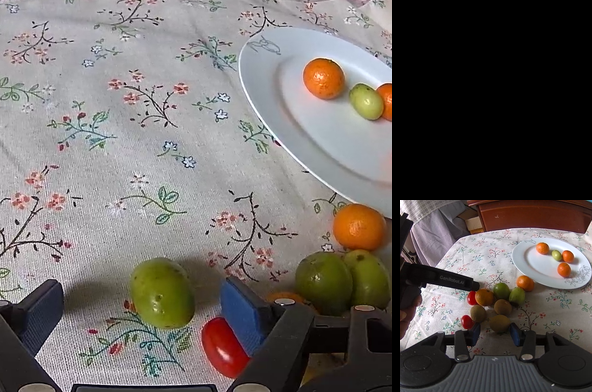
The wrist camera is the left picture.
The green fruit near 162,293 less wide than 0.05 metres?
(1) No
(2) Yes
(2)

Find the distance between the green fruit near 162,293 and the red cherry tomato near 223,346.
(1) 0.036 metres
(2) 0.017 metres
(1)

